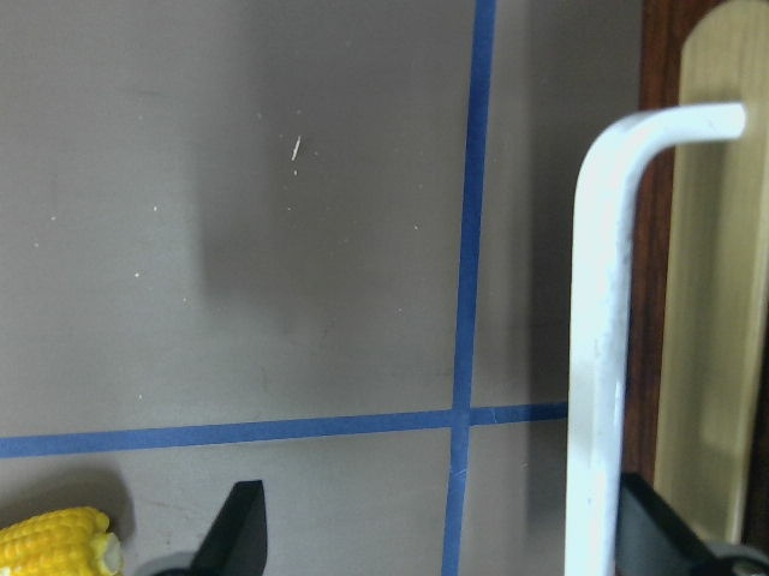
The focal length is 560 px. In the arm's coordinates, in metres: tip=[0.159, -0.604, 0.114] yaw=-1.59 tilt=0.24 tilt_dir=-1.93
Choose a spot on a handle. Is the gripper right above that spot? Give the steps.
Handle: pixel (618, 156)
Where the gripper would land: (359, 362)
Gap right in the image ≈ 0.044 m
Gap up in the image ≈ 0.092 m
Image right, in the arm's axes = (cos(yaw), sin(yaw)) = (cos(-1.59), sin(-1.59)) = (-0.019, -1.000)
Image up, in the arm's axes = (-sin(yaw), cos(yaw)) = (1.000, -0.019)
Move = gap right * image right + gap up * image up = 0.044 * (-0.019, -1.000) + 0.092 * (1.000, -0.019) = (0.091, -0.046) m
Goal = tip + move = (0.159, -0.604) + (0.091, -0.046) = (0.250, -0.650) m
Length of the move = sqrt(0.091^2 + (-0.046)^2) = 0.102 m
Lined up (within 0.02 m)? 0.102 >= 0.02, so no
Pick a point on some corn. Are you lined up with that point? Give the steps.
Corn: pixel (63, 543)
Where the gripper would land: (359, 362)
Gap right in the image ≈ -0.130 m
Gap up in the image ≈ -0.055 m
Image right, in the arm's axes = (cos(yaw), sin(yaw)) = (cos(-1.59), sin(-1.59)) = (-0.019, -1.000)
Image up, in the arm's axes = (-sin(yaw), cos(yaw)) = (1.000, -0.019)
Move = gap right * image right + gap up * image up = -0.130 * (-0.019, -1.000) + (-0.055) * (1.000, -0.019) = (-0.053, 0.131) m
Goal = tip + move = (0.159, -0.604) + (-0.053, 0.131) = (0.106, -0.473) m
Length of the move = sqrt((-0.053)^2 + 0.131^2) = 0.141 m
Lined up (within 0.02 m)? 0.141 >= 0.02, so no
